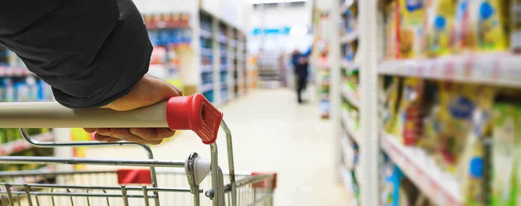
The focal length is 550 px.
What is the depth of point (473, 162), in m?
0.932
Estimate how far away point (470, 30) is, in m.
0.937
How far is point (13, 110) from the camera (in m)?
0.769
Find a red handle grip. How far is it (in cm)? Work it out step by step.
Position in the image: (194, 116)
Edges: (166, 103), (218, 127)
Size in pixels = sqrt((218 - 166)^2 + (127 - 103)^2) = 57 px
True size: about 7.5 cm
Depth = focal length * true size / size in pixels = 550 * 7.5 / 57 = 72.4 cm
